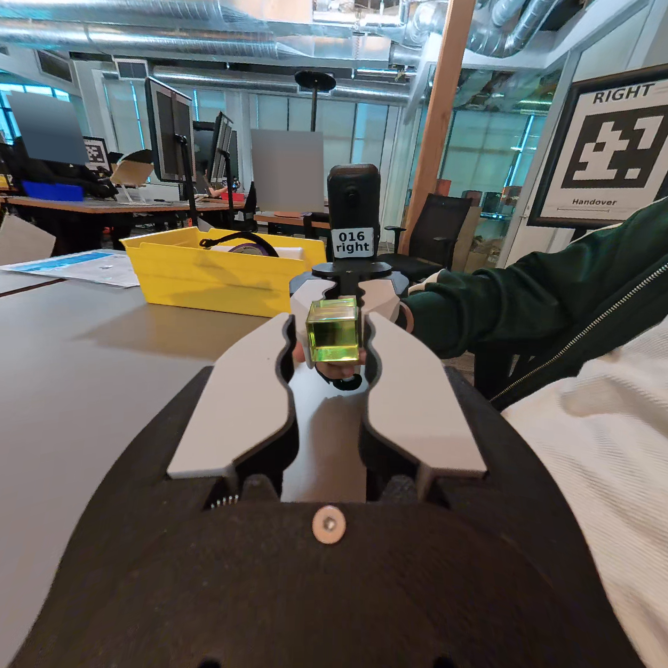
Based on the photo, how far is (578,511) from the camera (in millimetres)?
171

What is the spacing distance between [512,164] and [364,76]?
3.02 m

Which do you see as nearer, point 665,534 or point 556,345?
point 665,534

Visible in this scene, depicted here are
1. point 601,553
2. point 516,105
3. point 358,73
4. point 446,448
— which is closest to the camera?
point 446,448

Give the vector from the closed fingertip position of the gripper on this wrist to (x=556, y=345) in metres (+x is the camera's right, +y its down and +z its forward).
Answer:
(0.279, 0.024, 0.205)

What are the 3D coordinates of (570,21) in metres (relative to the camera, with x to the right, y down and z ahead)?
(2.390, -3.169, 2.838)

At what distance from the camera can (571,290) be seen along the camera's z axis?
1.103ft

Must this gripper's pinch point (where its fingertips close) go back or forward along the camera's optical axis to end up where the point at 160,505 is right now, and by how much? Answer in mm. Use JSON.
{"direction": "back", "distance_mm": 88}

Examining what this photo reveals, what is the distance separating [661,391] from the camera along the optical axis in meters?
0.19

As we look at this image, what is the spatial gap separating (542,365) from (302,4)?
5131mm

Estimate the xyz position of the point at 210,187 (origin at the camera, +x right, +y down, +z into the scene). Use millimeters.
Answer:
(-1631, -1944, 3707)

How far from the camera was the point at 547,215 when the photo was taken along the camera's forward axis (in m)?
0.74

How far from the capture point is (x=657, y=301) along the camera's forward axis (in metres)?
0.26

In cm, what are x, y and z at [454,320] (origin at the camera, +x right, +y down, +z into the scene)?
(15.0, -1.7, 34.9)

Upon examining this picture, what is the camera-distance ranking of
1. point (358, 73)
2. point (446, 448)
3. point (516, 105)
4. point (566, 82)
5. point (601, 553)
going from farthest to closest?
point (358, 73)
point (516, 105)
point (566, 82)
point (601, 553)
point (446, 448)

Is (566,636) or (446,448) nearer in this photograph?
(566,636)

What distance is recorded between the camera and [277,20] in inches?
138.31

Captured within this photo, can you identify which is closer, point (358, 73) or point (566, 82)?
point (566, 82)

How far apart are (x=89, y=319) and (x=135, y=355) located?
14.1cm

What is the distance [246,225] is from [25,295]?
3715mm

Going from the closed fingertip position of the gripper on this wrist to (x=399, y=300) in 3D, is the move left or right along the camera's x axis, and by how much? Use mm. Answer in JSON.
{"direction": "right", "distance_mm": 45}

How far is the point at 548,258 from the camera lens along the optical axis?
36.6cm

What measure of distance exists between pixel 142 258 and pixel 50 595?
0.48m

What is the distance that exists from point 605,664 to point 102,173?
375.3 cm

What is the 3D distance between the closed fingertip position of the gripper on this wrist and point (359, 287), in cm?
7.1

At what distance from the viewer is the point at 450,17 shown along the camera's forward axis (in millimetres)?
2103

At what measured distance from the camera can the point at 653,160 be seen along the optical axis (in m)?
0.60
